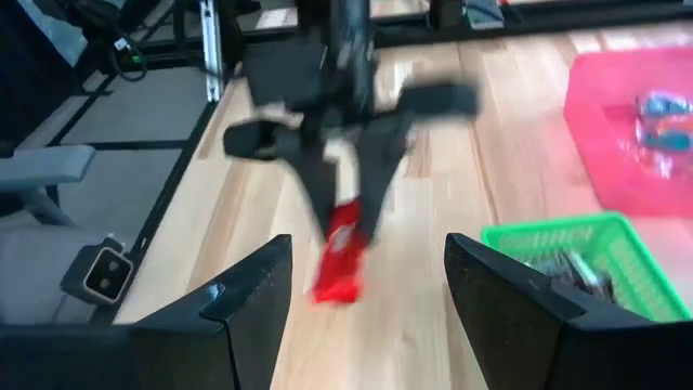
- Please tell me whether the point at column 81, row 124 or the point at column 141, row 68 is farther from the camera.
- The point at column 81, row 124
- what is distance of the point at column 421, row 283 to the camera
I need it in mm.
- Roughly 323 millimeters
- Can you tell how far the point at column 92, row 94 is from the camera (mm)?
- Roughly 2400 millimeters
- Give the depth of the point at column 309, row 195 relative to the camera. I need it in mm.
- Roughly 256 millimeters
